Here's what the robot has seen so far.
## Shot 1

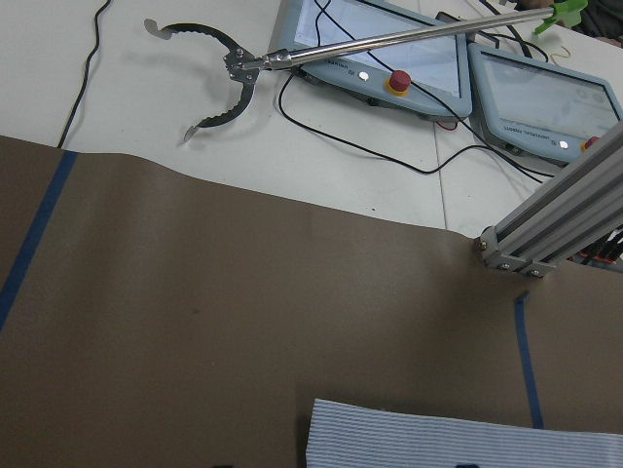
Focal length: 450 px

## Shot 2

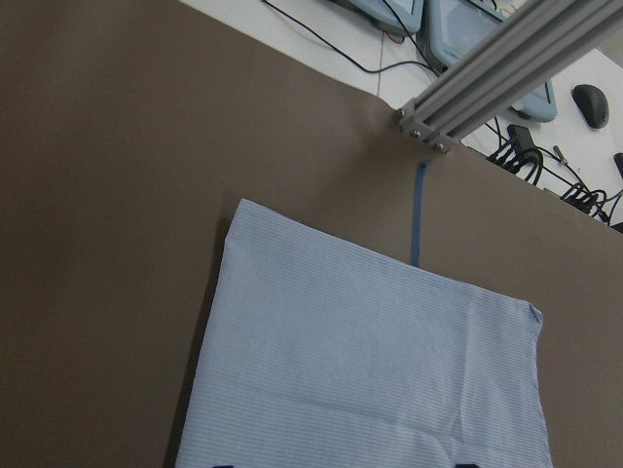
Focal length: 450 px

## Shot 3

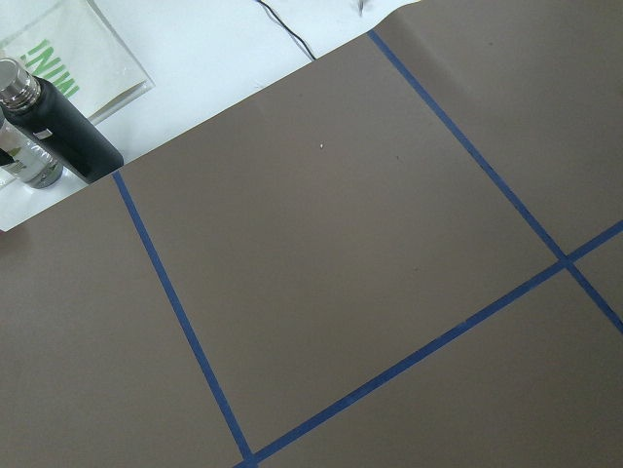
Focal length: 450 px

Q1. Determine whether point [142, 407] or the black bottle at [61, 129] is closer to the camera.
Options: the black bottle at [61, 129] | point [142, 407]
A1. point [142, 407]

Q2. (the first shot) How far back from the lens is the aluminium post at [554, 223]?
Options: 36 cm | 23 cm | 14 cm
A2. 36 cm

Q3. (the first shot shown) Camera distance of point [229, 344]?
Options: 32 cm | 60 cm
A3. 32 cm

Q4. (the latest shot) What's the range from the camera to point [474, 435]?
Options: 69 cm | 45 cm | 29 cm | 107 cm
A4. 45 cm

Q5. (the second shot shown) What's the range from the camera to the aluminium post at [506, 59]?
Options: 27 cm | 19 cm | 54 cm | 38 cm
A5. 38 cm

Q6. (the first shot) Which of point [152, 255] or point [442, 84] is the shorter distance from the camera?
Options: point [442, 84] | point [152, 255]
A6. point [152, 255]

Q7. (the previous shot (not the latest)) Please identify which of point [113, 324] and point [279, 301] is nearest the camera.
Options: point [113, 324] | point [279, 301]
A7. point [113, 324]

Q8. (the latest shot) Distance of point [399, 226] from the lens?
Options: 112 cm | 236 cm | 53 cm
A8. 53 cm

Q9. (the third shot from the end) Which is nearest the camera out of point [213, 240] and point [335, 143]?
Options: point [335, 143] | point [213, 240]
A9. point [213, 240]

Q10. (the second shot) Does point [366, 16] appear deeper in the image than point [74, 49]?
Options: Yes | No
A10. Yes

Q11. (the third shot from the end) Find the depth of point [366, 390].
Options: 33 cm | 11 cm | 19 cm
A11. 33 cm

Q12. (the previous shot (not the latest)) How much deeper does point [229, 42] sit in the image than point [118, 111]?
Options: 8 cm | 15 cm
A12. 8 cm

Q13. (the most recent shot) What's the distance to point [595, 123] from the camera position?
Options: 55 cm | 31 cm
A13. 55 cm

